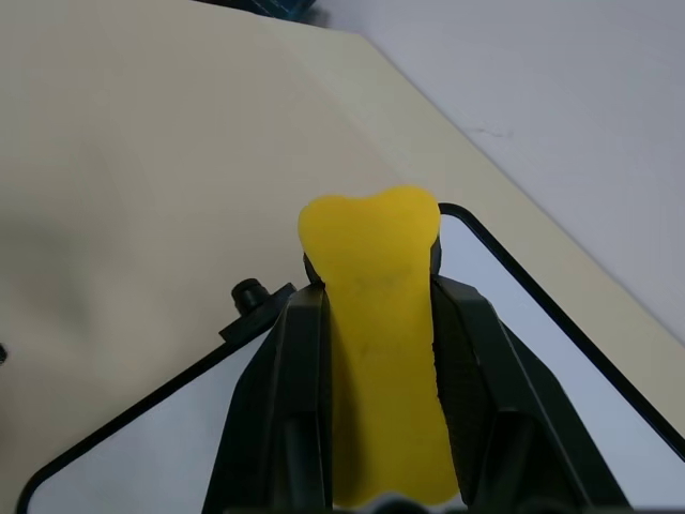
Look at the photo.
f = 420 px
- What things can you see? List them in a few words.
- Yellow bone-shaped object, black gripper jaws, black-rimmed white board, small black knob, pale tabletop.
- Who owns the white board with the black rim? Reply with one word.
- Unknown
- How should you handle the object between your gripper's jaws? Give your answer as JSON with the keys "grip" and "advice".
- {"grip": "gentle but firm", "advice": "Hold it steady by its sides and lower it slowly before opening the jaws."}
- Estimate depth: the point located at (375, 344). Tell me briefly.
- Estimated at 91 millimeters.
- I want to know how far the surface at (395, 329) is from the camera. Tell me briefly.
- Around 92 millimeters.
- What is the depth value of the surface at (389, 366)? Tell me briefly.
- Looks like 90 millimeters.
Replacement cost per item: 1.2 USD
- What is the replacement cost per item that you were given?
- The replacement cost is 1.2 USD per item.
